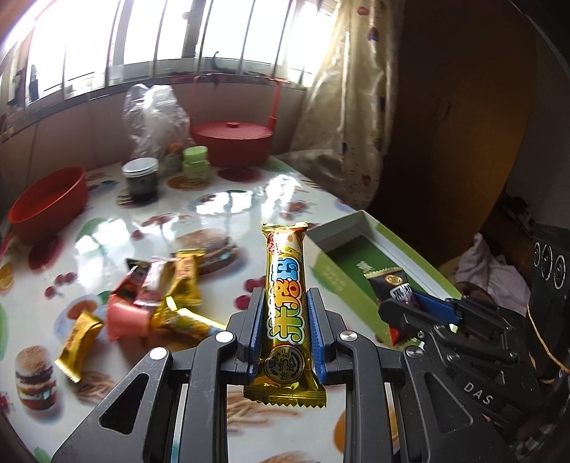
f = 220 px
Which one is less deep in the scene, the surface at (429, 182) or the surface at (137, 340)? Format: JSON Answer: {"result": "surface at (137, 340)"}
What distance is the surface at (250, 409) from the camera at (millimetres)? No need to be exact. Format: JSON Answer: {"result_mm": 149}
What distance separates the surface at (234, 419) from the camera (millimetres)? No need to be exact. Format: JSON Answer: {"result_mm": 139}
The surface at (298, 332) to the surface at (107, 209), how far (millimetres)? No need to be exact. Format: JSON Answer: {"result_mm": 402}
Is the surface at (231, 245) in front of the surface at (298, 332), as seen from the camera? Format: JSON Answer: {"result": false}
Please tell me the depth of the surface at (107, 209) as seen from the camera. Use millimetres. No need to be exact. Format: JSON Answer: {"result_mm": 303}
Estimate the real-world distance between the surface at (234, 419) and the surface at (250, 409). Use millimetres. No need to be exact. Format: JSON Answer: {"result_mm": 18}
